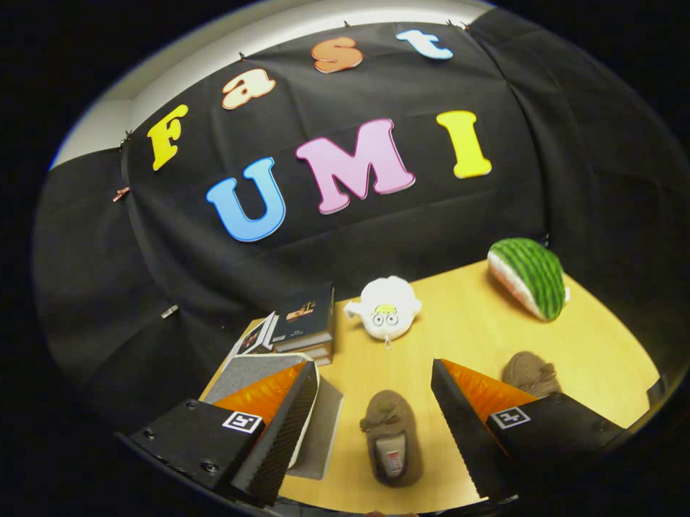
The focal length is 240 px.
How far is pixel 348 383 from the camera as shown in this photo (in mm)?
470

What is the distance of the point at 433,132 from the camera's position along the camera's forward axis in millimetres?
689

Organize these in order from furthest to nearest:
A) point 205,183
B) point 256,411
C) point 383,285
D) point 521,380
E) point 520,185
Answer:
point 205,183
point 520,185
point 383,285
point 521,380
point 256,411

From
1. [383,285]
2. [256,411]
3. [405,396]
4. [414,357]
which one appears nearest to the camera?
[256,411]

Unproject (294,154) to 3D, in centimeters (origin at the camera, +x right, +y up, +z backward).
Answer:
(-19.5, 43.3, -76.7)

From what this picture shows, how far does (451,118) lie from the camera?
65.6 centimetres

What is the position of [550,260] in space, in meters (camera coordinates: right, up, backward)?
(0.465, 0.001, -0.387)

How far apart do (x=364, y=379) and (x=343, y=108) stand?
0.950 m

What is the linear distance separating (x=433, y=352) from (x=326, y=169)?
73.2 cm

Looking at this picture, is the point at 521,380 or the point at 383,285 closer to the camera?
the point at 521,380

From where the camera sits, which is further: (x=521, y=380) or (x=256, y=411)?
(x=521, y=380)

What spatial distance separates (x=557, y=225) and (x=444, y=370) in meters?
1.077

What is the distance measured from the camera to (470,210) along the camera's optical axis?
789mm

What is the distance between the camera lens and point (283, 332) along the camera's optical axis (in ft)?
1.861

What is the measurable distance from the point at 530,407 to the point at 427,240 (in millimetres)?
844

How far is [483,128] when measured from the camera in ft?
2.138

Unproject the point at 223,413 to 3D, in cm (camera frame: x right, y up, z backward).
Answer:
(-5.3, -7.0, -6.5)

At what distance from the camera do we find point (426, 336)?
517 mm

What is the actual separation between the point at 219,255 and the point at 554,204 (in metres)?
1.485

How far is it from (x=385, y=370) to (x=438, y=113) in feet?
3.115

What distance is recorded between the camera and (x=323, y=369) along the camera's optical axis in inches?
21.91

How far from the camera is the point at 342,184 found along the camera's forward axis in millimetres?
802
